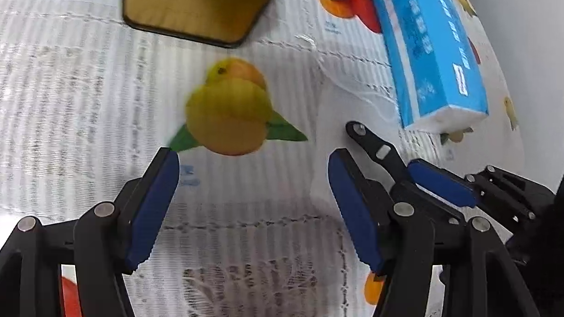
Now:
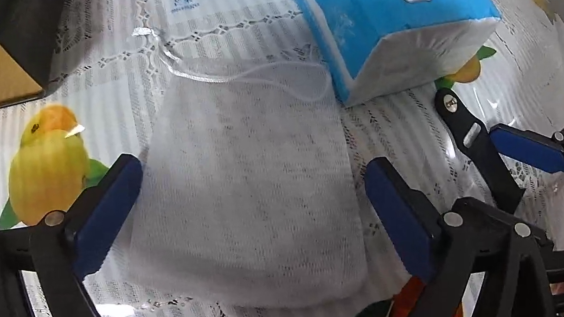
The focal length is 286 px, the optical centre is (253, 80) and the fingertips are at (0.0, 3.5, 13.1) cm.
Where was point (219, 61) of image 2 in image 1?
[351, 79]
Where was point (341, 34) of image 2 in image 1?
[423, 93]
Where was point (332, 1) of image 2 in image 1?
[425, 75]
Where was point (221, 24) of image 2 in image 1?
[352, 54]
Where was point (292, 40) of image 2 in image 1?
[384, 81]
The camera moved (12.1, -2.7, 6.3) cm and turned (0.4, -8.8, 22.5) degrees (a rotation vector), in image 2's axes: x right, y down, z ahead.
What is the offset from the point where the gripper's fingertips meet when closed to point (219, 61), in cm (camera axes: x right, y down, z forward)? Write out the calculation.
Match in image 1: (351, 79)
Lens distortion: small
With the camera's turn undone = (351, 79) rotated by (-0.4, 8.8, -22.5) degrees = (394, 32)
Shift in x = 394 - 219 = 175 px
Pixels from centre = 394 - 253 = 141 px
Depth = (focal length × move right - pixels from centre × move ahead) / shift = (286 × 12.1 - 141 × 6.3) / 175 = (3460.6 - 888.3) / 175 = 2572.3 / 175 = 14.7 cm
Right of the camera = (x - centre x) × depth / focal length = (219 - 253) × 14.7 / 286 = -1.7 cm
Down from the camera = (y - centre y) × depth / focal length = (61 - 80) × 14.7 / 286 = -1.0 cm
From the fingertips = (right, down, depth) - fingertips = (-1.7, -1.0, 14.7) - (0.0, 3.5, 13.1) = (-1.7, -4.5, 1.6) cm
Is that point where the fingertips would close? no
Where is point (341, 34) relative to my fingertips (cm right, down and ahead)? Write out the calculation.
Match in image 1: (423, 93)
Lens distortion: too large to triangulate
Depth ≈ 11.3 cm
Right of the camera = (x - centre x) × depth / focal length = (341 - 253) × 11.3 / 286 = 3.5 cm
Down from the camera = (y - centre y) × depth / focal length = (34 - 80) × 11.3 / 286 = -1.8 cm
From the fingertips = (right, down, depth) - fingertips = (3.5, -1.8, 11.3) - (0.0, 3.5, 13.1) = (3.5, -5.3, -1.8) cm
Is that point where the fingertips would close? no
